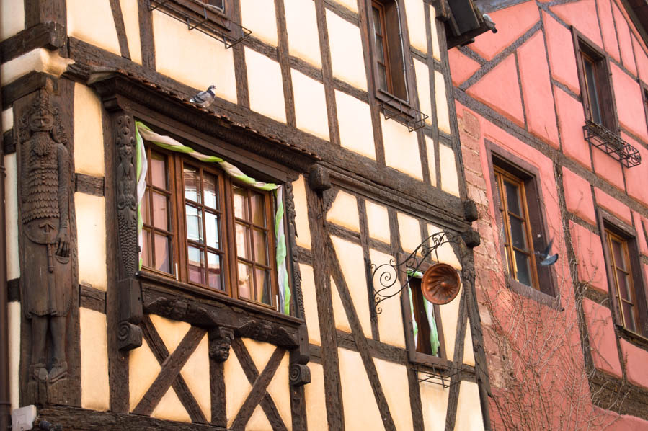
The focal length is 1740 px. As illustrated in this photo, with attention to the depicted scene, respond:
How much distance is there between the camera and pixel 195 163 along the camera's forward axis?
39.7 feet

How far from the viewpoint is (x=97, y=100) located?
1119 cm

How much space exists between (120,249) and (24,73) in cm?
125

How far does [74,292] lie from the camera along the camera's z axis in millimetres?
10239

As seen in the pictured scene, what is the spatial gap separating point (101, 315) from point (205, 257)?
1.53 m

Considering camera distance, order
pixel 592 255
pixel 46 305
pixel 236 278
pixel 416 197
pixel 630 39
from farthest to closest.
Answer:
pixel 630 39 → pixel 592 255 → pixel 416 197 → pixel 236 278 → pixel 46 305

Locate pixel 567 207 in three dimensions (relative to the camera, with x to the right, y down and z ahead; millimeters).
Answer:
(2838, -88, 20262)

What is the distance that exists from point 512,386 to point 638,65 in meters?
9.86

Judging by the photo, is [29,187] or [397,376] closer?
[29,187]

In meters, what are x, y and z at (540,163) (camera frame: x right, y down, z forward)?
(2.48, -0.60, 19.87)

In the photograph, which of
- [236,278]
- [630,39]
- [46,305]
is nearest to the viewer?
[46,305]

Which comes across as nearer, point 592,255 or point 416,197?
point 416,197

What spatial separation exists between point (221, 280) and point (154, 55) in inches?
64.4

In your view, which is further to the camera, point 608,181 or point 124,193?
point 608,181

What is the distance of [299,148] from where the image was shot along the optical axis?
13192mm

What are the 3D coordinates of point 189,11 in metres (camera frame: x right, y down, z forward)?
(-0.98, -1.49, 12.67)

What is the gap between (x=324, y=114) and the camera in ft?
47.1

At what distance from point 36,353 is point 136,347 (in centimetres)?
76

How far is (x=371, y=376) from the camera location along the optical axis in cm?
1365

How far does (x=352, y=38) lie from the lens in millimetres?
15416

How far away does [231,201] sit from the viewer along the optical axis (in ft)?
40.7

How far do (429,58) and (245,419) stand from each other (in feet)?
20.5

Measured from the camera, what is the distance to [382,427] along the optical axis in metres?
13.6
